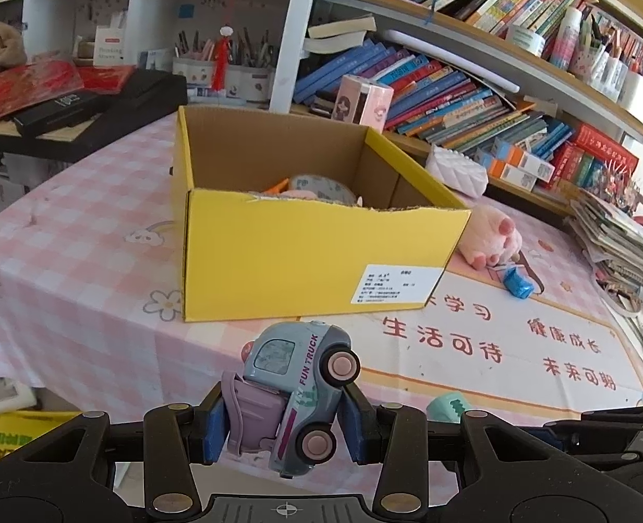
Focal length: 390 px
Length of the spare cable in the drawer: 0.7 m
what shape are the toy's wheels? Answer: round
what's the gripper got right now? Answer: a toy truck
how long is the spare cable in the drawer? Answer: The spare cable is 0.7 m long.
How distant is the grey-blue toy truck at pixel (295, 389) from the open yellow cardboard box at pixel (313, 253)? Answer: 17.7 centimetres
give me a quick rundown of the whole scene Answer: A cluttered desk with a pink and white checked cover has an open box and a pink plush toy on it. Shelves behind it are packed with books, and cups of pens and tools sit at the back. In the foreground, a black gripper is at work near the desk edge.
